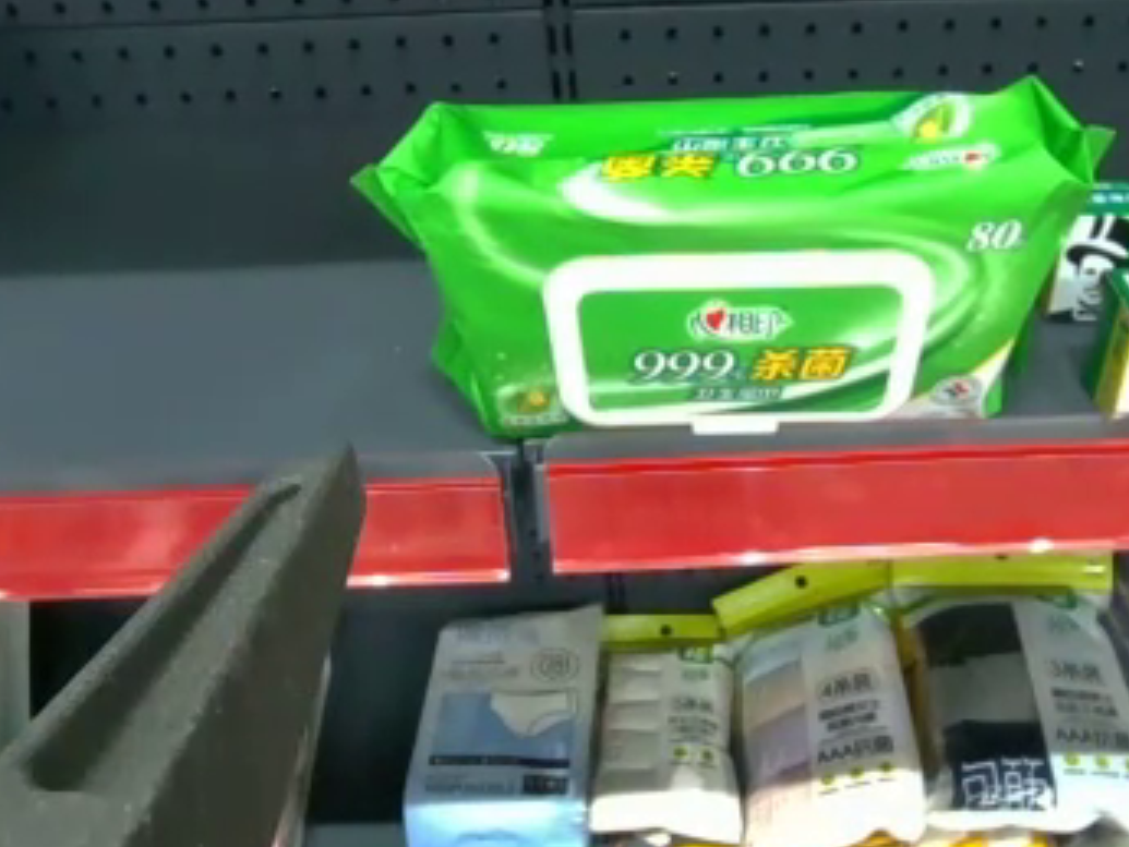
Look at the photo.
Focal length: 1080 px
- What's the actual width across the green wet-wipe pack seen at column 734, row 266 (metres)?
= 0.104
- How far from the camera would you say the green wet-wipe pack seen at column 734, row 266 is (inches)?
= 12.1
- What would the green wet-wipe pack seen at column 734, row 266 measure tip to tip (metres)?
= 0.183
